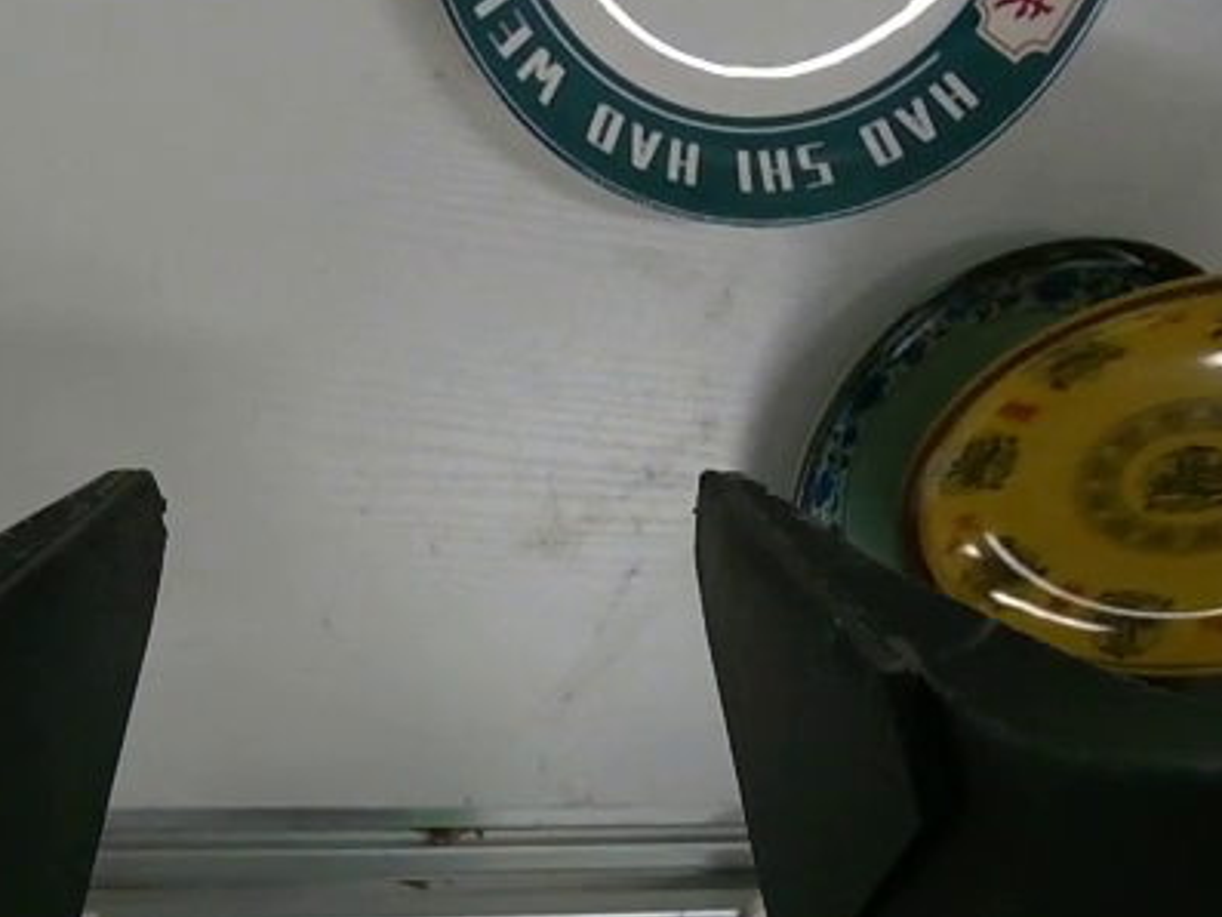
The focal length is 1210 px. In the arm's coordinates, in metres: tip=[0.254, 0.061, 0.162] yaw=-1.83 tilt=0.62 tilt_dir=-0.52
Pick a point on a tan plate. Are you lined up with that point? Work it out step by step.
Tan plate: at (1186, 487)
Spot straight below the gripper: (331, 251)
Offset right in the image ~ 0.227 m
Offset up in the image ~ -0.070 m
Image right, in the arm's axes = (cos(yaw), sin(yaw)) = (cos(-1.83), sin(-1.83)) = (-0.256, -0.967)
Image up, in the arm's axes = (-sin(yaw), cos(yaw)) = (0.967, -0.256)
Move = offset right * image right + offset up * image up = 0.227 * (-0.256, -0.967) + (-0.070) * (0.967, -0.256) = (-0.126, -0.202) m
Target = tip + move = (0.254, 0.061) + (-0.126, -0.202) = (0.128, -0.141) m
Length of the move = sqrt((-0.126)**2 + (-0.202)**2) = 0.238 m
Lined up (within 0.02 m)? 0.238 >= 0.02, so no
